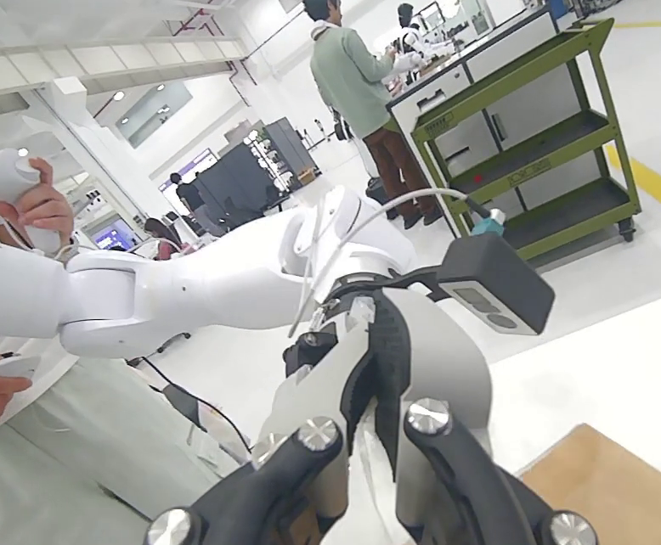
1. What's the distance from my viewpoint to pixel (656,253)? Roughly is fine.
1254 mm
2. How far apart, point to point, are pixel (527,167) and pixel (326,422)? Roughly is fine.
1512 mm
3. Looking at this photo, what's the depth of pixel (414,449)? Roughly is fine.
77 mm
